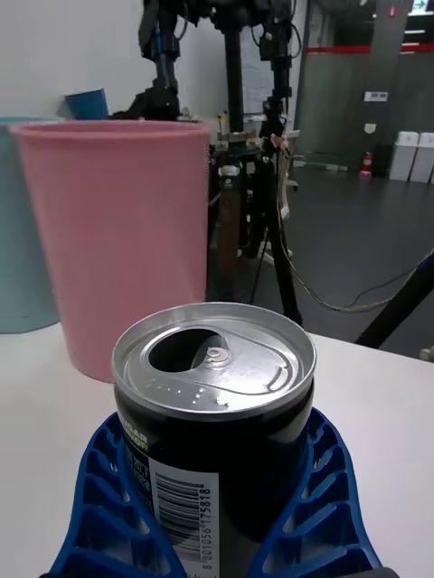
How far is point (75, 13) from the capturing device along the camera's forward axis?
5.667 ft

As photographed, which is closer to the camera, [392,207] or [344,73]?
[392,207]

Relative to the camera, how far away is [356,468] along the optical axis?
26.6cm

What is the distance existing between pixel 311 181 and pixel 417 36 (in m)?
2.46

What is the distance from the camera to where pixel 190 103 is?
114.56 inches

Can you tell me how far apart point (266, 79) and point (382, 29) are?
10.490 ft

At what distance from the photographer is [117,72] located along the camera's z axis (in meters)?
2.08

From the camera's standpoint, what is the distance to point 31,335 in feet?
1.33

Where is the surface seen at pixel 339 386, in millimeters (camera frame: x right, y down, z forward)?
(122, 93, 342)

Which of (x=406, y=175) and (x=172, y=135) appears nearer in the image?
(x=172, y=135)

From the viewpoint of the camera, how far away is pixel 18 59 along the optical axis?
4.963 feet

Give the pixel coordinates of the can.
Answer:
(218,424)

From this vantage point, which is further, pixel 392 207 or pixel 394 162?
pixel 394 162

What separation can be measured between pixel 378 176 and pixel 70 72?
18.212 feet

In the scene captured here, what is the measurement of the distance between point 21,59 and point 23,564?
190.9 centimetres

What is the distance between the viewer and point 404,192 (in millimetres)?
4959

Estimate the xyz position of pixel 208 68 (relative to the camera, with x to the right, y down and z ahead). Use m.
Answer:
(-0.046, -1.958, 3.075)

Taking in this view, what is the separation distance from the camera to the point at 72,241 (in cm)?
27.0
